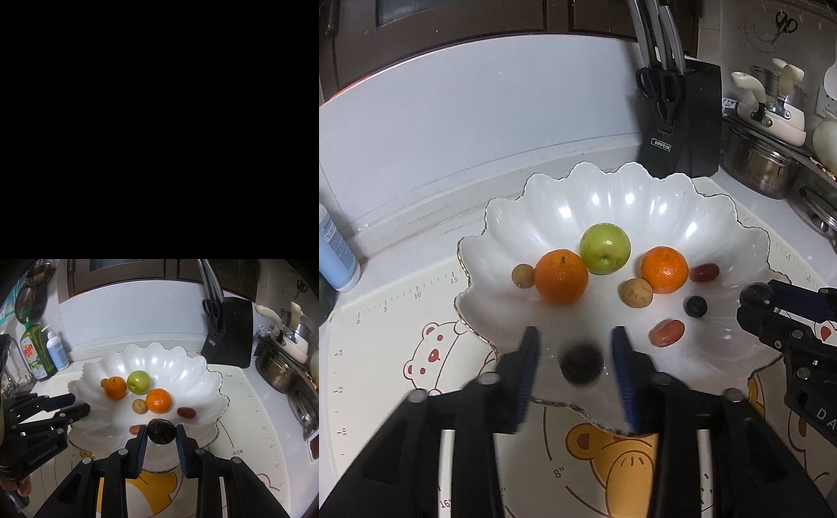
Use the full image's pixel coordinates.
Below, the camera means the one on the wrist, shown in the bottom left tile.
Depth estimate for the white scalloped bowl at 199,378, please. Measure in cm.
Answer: 24.2 cm
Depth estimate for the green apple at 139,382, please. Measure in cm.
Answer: 22.6 cm
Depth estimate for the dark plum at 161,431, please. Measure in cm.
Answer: 11.1 cm
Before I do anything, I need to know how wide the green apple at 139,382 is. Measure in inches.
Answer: 2.0 in
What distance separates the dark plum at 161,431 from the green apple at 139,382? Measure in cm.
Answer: 13.6 cm
